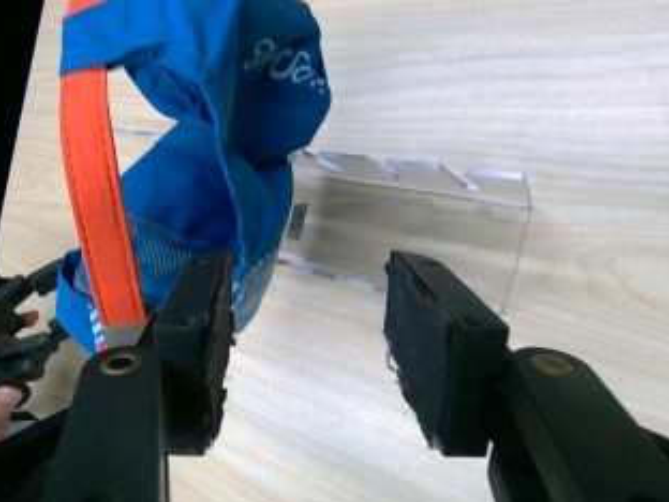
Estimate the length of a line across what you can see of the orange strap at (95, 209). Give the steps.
True size ≈ 1.6 cm
Opposite edges: (73, 213), (124, 204)
Apparent size = √((124 - 73)² + (213 - 204)²) = 52 px
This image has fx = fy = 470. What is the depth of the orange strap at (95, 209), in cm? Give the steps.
Distance = focal length · true size / apparent size = 470 · 1.6 / 52 = 14.5 cm
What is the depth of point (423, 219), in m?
0.282
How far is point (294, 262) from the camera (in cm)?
33.2
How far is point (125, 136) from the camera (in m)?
0.444
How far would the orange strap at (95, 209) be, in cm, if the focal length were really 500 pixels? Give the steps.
Distance = focal length · true size / apparent size = 500 · 1.6 / 52 = 15.4 cm
